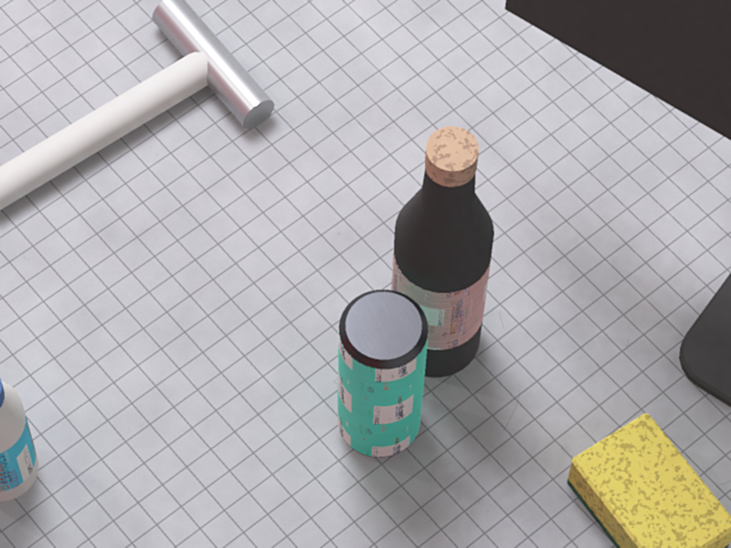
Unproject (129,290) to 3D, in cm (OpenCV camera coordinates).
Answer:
(-15.6, 1.1, 145.2)

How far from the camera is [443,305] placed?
1337 mm

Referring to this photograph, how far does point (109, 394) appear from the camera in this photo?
4.641 ft

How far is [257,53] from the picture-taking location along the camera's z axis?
1546 mm

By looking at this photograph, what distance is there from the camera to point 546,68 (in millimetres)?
1544

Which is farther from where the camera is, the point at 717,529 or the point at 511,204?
the point at 511,204

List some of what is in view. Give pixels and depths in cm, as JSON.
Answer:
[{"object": "can", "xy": [381, 372], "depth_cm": 128.5}]

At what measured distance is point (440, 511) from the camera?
1.379m

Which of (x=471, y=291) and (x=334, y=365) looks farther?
(x=334, y=365)

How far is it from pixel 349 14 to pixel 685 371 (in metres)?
0.360

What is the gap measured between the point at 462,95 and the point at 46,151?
0.957 ft

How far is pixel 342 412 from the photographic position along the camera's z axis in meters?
1.367

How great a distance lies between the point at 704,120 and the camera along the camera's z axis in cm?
134.1

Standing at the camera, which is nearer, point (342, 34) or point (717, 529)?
point (717, 529)

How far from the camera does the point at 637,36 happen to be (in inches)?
51.94

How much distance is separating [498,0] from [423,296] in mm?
324

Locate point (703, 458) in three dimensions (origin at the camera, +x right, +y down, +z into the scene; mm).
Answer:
(216, 118, 1400)

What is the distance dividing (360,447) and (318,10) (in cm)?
34.9
